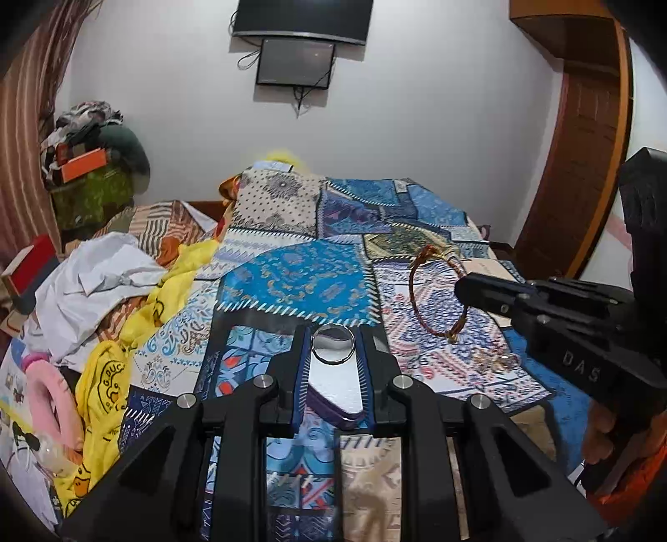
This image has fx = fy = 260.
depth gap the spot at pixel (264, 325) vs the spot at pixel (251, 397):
22.5 cm
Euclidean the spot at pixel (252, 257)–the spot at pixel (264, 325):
28.9 cm
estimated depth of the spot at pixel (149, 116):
103.6 cm
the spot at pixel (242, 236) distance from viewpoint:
58.5 cm
